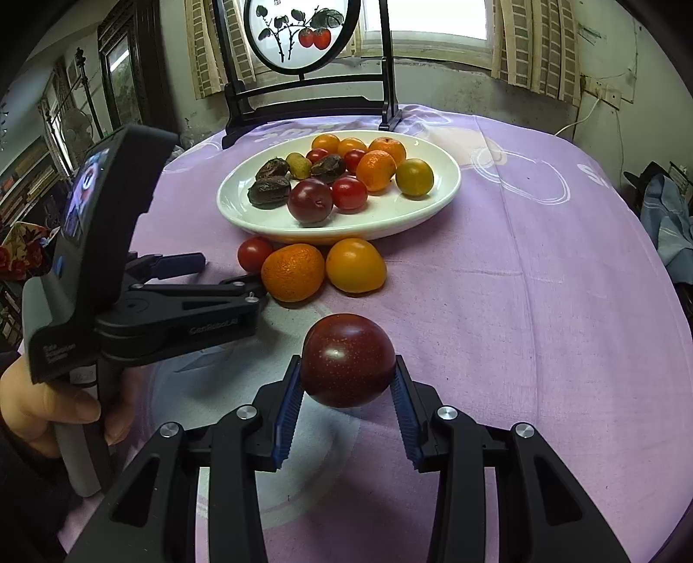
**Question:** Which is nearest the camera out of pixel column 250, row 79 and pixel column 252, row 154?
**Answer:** Pixel column 252, row 154

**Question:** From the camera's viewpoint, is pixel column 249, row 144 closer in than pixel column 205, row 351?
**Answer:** Nope

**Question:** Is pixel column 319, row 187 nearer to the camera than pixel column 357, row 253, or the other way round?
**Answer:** Pixel column 357, row 253

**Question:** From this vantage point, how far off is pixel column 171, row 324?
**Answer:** Approximately 3.8 inches

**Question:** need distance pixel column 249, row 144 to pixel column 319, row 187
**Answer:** Approximately 13.3 inches

